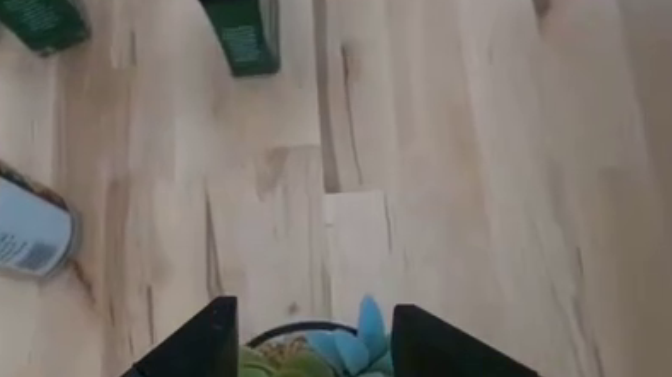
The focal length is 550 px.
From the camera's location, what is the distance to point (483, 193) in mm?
319

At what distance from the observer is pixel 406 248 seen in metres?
0.31

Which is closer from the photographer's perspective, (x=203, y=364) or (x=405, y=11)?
(x=203, y=364)

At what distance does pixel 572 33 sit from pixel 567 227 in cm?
11.7

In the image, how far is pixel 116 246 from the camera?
1.042 feet

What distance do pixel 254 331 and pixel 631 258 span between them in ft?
0.67

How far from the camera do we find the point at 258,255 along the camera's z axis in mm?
313

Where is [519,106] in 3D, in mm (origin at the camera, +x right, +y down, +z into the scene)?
(103, -46, 334)

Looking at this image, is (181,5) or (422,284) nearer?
(422,284)

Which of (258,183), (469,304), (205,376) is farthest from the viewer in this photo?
(258,183)

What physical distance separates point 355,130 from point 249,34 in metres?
0.08

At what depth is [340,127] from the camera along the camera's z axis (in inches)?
13.18

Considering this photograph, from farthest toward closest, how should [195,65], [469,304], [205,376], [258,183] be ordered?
[195,65], [258,183], [469,304], [205,376]

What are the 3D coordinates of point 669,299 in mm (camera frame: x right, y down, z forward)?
(168, 57, 299)

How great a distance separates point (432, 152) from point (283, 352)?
151mm

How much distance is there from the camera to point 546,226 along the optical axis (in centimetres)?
31.2

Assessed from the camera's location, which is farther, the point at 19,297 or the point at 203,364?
the point at 19,297

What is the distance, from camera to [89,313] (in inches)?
12.05

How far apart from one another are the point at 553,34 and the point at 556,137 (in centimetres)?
6.4

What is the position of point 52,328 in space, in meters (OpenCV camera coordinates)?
(-0.169, 0.083, 0.304)

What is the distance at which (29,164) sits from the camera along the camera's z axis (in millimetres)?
336

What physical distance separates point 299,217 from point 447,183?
0.281 feet

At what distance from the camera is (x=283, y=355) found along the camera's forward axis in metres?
0.23
